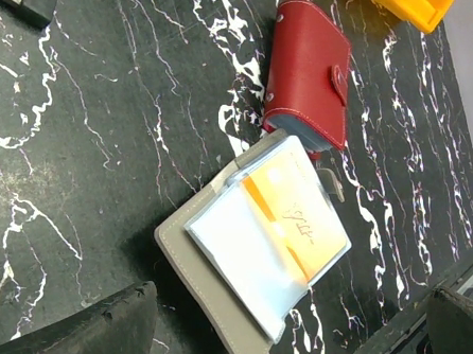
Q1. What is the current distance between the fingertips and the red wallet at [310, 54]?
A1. My estimate: 0.249m.

